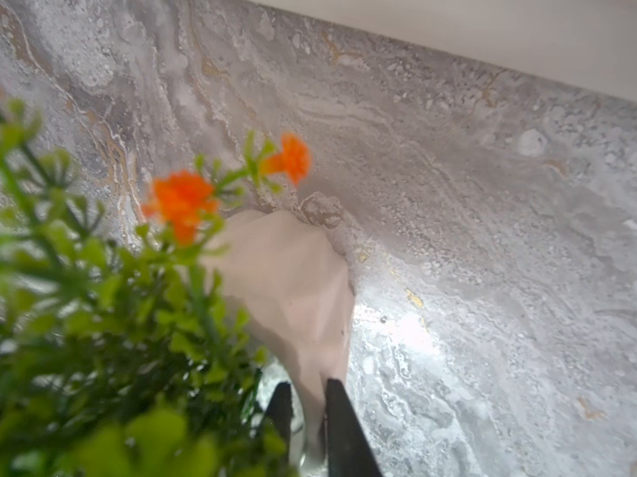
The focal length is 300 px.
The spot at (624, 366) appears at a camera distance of 14.5 centimeters.
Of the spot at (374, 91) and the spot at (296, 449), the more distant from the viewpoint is the spot at (374, 91).
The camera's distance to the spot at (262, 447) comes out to 6.8 centimeters.
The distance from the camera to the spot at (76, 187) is 17.4 centimeters.
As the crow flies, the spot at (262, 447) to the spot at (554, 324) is 14.6 centimeters.
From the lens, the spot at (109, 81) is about 15.3 centimeters away.
